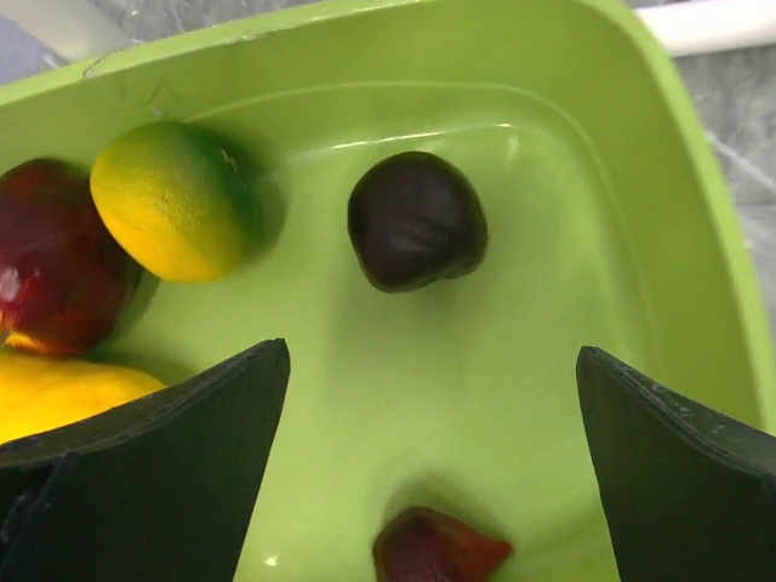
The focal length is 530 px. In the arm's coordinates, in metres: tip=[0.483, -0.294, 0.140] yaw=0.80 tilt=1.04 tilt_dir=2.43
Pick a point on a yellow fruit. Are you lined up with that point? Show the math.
Yellow fruit: pixel (38, 394)
Where the gripper would land, going straight down: (463, 363)
Gap right in the picture ≈ -0.184 m
Gap up in the picture ≈ -0.017 m
Picture right, in the arm's axes = (cos(yaw), sin(yaw)) = (cos(0.80), sin(0.80)) = (0.697, 0.717)
Picture up, in the arm's axes = (-sin(yaw), cos(yaw)) = (-0.717, 0.697)
Move = gap right × picture right + gap up × picture up = -0.184 × (0.697, 0.717) + (-0.017) × (-0.717, 0.697) = (-0.116, -0.144) m
New position = tip + move = (0.483, -0.294) + (-0.116, -0.144) = (0.367, -0.438) m
Distance to move = √((-0.116)² + (-0.144)²) = 0.185 m
Lined up (within 0.02 m)? 0.185 ≥ 0.02, so no
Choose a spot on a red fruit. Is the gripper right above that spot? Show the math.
Red fruit: pixel (26, 261)
Where the gripper would land, going straight down: (463, 363)
Gap right in the picture ≈ -0.179 m
Gap up in the picture ≈ 0.039 m
Picture right, in the arm's axes = (cos(yaw), sin(yaw)) = (cos(0.80), sin(0.80)) = (0.697, 0.717)
Picture up, in the arm's axes = (-sin(yaw), cos(yaw)) = (-0.717, 0.697)
Move = gap right × picture right + gap up × picture up = -0.179 × (0.697, 0.717) + 0.039 × (-0.717, 0.697) = (-0.153, -0.101) m
New position = tip + move = (0.483, -0.294) + (-0.153, -0.101) = (0.330, -0.395) m
Distance to move = √((-0.153)² + (-0.101)²) = 0.183 m
Lined up (within 0.02 m)? 0.183 ≥ 0.02, so no
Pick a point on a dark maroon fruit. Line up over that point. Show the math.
Dark maroon fruit: pixel (416, 221)
Where the gripper would land, going straight down: (463, 363)
Gap right in the picture ≈ -0.016 m
Gap up in the picture ≈ 0.058 m
Picture right, in the arm's axes = (cos(yaw), sin(yaw)) = (cos(0.80), sin(0.80)) = (0.697, 0.717)
Picture up, in the arm's axes = (-sin(yaw), cos(yaw)) = (-0.717, 0.697)
Move = gap right × picture right + gap up × picture up = -0.016 × (0.697, 0.717) + 0.058 × (-0.717, 0.697) = (-0.053, 0.029) m
New position = tip + move = (0.483, -0.294) + (-0.053, 0.029) = (0.430, -0.265) m
Distance to move = √((-0.053)² + 0.029²) = 0.060 m
Already lined up (within 0.02 m)? 0.060 ≥ 0.02, so no
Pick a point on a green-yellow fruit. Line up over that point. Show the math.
Green-yellow fruit: pixel (171, 200)
Where the gripper would land, going straight down: (463, 363)
Gap right in the picture ≈ -0.114 m
Gap up in the picture ≈ 0.063 m
Picture right, in the arm's axes = (cos(yaw), sin(yaw)) = (cos(0.80), sin(0.80)) = (0.697, 0.717)
Picture up, in the arm's axes = (-sin(yaw), cos(yaw)) = (-0.717, 0.697)
Move = gap right × picture right + gap up × picture up = -0.114 × (0.697, 0.717) + 0.063 × (-0.717, 0.697) = (-0.125, -0.038) m
New position = tip + move = (0.483, -0.294) + (-0.125, -0.038) = (0.358, -0.332) m
Distance to move = √((-0.125)² + (-0.038)²) = 0.131 m
Already lined up (within 0.02 m)? 0.131 ≥ 0.02, so no
